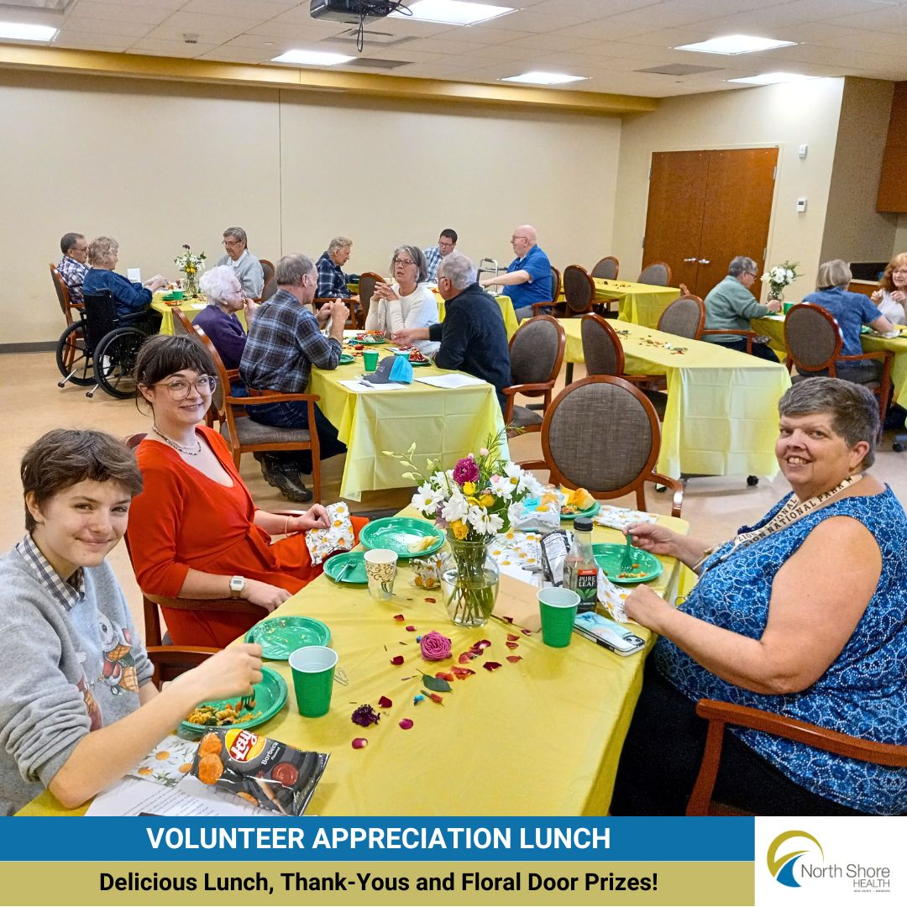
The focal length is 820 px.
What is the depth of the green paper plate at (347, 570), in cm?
191.7
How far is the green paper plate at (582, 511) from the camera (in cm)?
227.0
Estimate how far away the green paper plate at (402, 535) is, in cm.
211.1
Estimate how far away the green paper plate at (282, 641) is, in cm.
164.4
